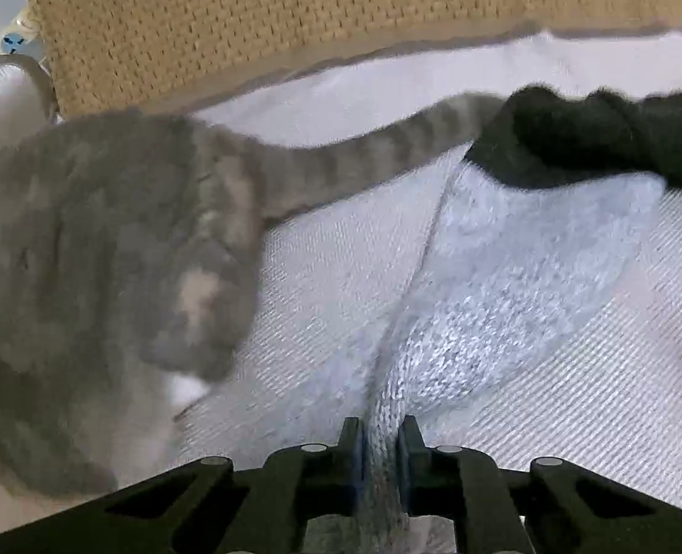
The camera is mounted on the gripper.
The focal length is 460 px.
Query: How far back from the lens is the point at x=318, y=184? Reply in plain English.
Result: The scene depth at the point at x=318, y=184 is 29.1 centimeters.
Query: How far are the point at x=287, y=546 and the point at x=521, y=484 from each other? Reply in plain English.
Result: The segment joining the point at x=287, y=546 and the point at x=521, y=484 has a length of 5.5 centimeters.
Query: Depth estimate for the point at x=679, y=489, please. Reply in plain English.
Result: The distance between the lens and the point at x=679, y=489 is 13.9 centimeters.
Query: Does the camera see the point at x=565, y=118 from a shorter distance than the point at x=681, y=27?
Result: yes
